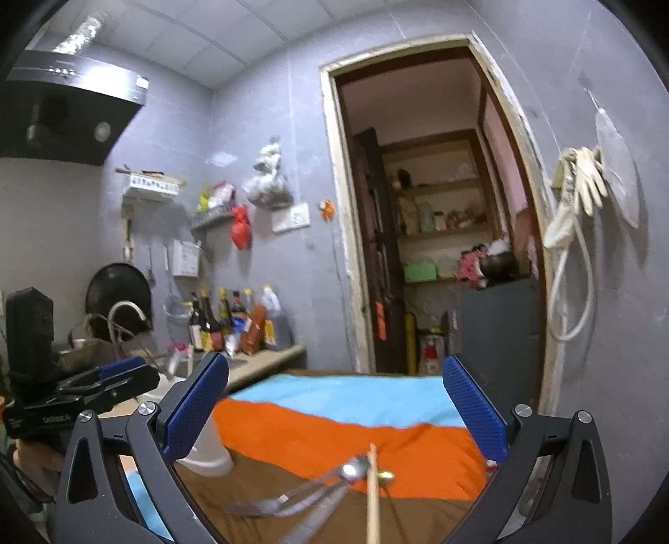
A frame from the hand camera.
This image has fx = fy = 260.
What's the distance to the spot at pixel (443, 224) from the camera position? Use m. Roughly 1.96 m.
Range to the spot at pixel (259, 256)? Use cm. Roughly 108 cm.
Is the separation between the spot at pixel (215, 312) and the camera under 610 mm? No.
